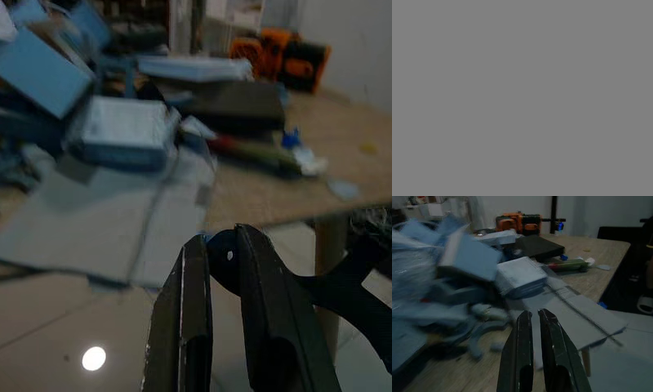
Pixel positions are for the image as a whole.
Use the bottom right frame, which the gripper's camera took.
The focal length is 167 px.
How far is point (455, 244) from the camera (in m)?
0.243
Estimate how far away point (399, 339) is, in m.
0.186
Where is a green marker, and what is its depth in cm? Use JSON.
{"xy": [571, 264], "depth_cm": 38.6}
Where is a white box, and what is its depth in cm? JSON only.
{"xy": [520, 275], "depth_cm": 27.7}
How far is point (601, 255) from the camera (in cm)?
48.5
